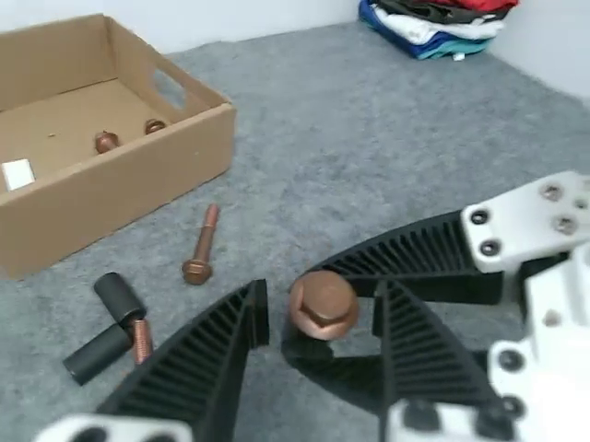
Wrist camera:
**Question:** Width across the copper bolt near (323,301), please.
**Answer:** around 0.8 inches

**Question:** What's the camera's distance to the box?
**Answer:** around 16.1 inches

